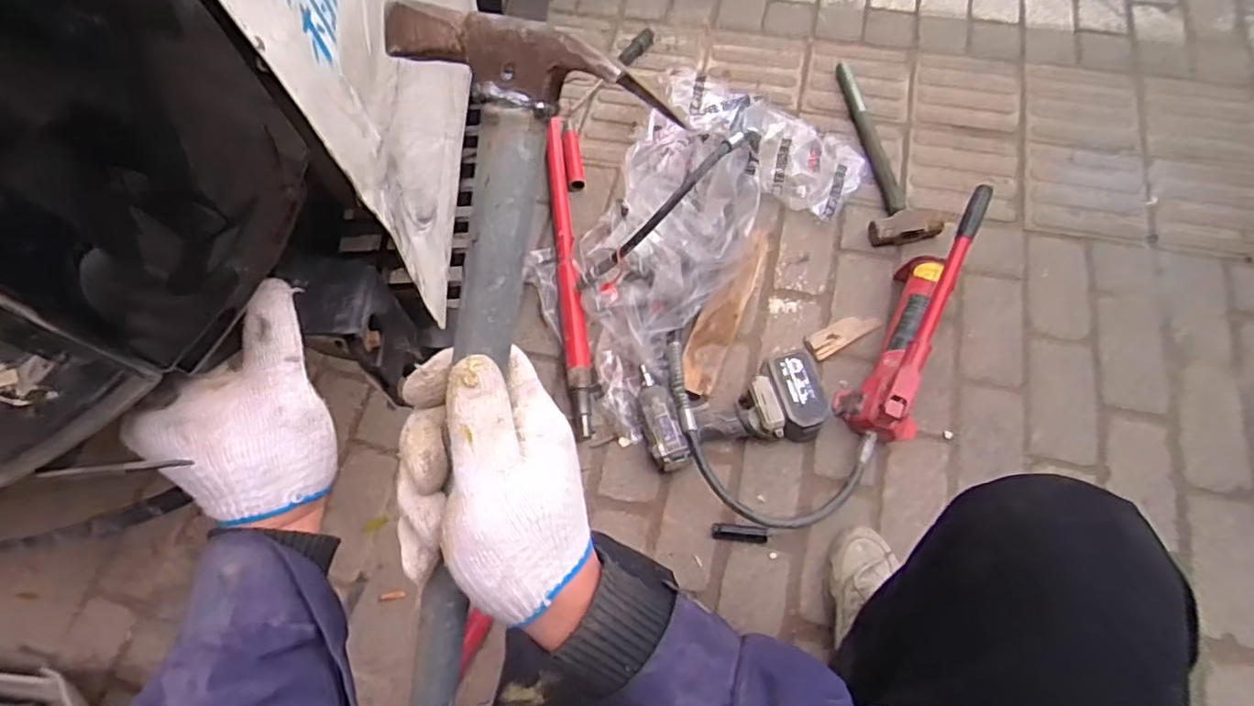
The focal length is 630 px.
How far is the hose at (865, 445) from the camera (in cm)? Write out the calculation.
Opposite edges: (665, 352), (872, 455)
True size ≈ 33.1 cm
Size in pixels = √((872 - 665)² + (455 - 352)²) = 231 px
Depth = focal length × true size / size in pixels = 630 × 33.1 / 231 = 90.3 cm
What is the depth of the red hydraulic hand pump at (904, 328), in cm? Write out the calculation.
Opposite edges: (977, 186), (893, 442)
True size ≈ 39.4 cm
Size in pixels = √((977 - 893)² + (442 - 186)²) = 269 px
Depth = focal length × true size / size in pixels = 630 × 39.4 / 269 = 92.3 cm
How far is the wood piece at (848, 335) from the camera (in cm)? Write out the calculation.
Opposite edges: (813, 357), (878, 318)
True size ≈ 11.9 cm
Size in pixels = √((878 - 813)² + (357 - 318)²) = 76 px
Depth = focal length × true size / size in pixels = 630 × 11.9 / 76 = 98.6 cm
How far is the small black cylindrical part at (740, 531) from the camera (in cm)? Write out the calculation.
Opposite edges: (711, 529), (769, 536)
True size ≈ 8.2 cm
Size in pixels = √((769 - 711)² + (536 - 529)²) = 58 px
Depth = focal length × true size / size in pixels = 630 × 8.2 / 58 = 89.1 cm
